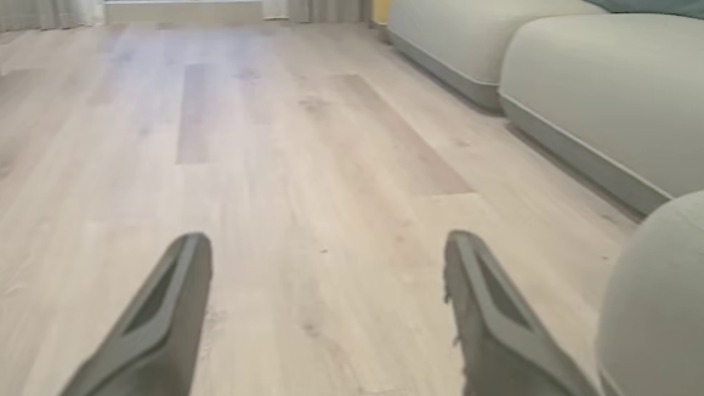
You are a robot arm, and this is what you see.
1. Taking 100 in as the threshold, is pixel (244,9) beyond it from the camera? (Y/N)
Y
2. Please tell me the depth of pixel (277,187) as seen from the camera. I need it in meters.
about 1.464 m
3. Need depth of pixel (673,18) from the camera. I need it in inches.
about 64.8 in
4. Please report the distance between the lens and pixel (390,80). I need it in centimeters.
about 240.5 cm
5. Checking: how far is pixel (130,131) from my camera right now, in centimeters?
about 180.6 cm
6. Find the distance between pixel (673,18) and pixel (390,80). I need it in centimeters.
about 106.4 cm
